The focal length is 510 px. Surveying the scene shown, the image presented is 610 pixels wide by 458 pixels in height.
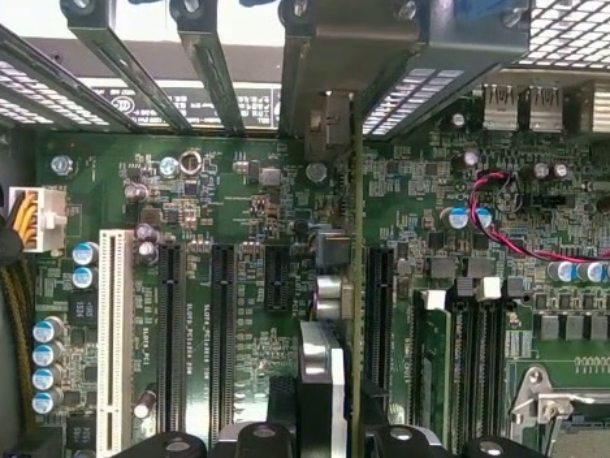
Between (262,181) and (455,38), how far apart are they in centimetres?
11.7

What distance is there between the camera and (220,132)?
19.7cm

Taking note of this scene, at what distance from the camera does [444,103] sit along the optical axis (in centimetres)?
14.9

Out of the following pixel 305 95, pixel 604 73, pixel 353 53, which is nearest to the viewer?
pixel 353 53

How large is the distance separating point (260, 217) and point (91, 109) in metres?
0.073

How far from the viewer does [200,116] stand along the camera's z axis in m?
0.181

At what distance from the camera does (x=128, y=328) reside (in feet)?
0.638

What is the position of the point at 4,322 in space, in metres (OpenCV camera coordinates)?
(-0.114, 0.035, 0.191)

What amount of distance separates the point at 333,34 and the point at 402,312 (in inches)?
5.38

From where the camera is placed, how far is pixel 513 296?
19.7cm

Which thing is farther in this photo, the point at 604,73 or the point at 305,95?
the point at 604,73

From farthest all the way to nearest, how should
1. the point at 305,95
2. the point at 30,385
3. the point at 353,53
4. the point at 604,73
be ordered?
1. the point at 30,385
2. the point at 604,73
3. the point at 305,95
4. the point at 353,53

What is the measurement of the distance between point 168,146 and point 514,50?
0.139 meters

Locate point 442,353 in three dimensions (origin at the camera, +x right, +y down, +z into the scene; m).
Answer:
(0.048, 0.044, 0.179)

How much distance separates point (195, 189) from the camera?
202 mm

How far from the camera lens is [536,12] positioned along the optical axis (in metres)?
0.128

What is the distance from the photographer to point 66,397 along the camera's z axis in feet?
0.648

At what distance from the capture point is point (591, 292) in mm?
212

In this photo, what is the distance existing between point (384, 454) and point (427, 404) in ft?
0.367

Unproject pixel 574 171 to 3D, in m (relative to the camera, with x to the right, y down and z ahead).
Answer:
(0.111, -0.024, 0.211)

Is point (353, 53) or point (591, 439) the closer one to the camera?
point (353, 53)

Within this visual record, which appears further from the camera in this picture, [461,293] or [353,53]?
[461,293]

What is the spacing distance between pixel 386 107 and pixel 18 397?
0.584ft
